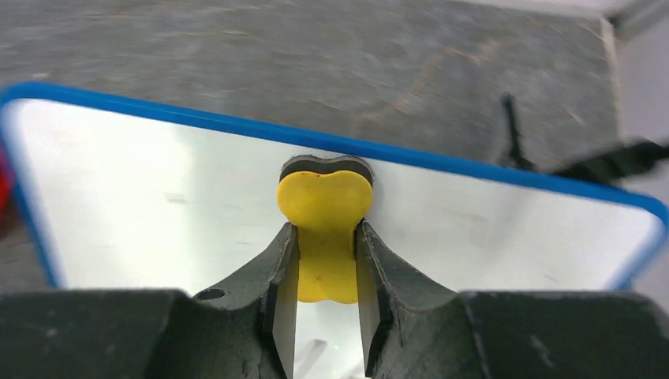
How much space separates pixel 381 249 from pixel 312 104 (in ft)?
0.738

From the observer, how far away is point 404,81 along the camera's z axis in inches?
12.71

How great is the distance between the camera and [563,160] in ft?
1.077

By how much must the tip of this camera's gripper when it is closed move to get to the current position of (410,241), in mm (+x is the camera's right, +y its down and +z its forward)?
(39, 7, 13)

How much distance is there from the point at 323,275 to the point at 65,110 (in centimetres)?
12.2

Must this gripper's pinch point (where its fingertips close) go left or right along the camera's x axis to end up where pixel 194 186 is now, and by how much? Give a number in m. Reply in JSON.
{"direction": "left", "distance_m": 0.059}

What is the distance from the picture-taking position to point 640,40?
0.366 meters

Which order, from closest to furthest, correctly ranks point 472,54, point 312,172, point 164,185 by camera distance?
point 312,172
point 164,185
point 472,54

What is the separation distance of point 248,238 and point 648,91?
1.432 ft

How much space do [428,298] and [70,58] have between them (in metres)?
0.359

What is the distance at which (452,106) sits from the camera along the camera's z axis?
324 millimetres

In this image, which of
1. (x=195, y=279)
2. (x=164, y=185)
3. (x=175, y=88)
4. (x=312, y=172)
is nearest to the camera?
(x=312, y=172)

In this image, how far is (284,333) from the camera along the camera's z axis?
8.5 cm

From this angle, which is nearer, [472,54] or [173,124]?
[173,124]

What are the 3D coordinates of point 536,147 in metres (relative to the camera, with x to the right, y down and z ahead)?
(0.196, -0.042, 0.327)

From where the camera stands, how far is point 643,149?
6.15 inches

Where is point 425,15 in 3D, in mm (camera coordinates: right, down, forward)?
(92, -174, 337)

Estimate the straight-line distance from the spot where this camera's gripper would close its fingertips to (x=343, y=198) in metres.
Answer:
0.024

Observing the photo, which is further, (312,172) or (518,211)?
(518,211)

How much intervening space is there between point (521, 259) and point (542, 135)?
0.216 meters

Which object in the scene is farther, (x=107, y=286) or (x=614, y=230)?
(x=107, y=286)

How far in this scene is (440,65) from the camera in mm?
330

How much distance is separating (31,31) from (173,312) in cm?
38.6

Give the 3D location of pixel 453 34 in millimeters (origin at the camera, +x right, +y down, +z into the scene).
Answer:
(120, -156, 337)

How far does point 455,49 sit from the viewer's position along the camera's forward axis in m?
0.335

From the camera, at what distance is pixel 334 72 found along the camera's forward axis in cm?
31.7

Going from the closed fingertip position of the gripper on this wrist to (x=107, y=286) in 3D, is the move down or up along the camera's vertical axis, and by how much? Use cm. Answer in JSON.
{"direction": "down", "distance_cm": 3.4}
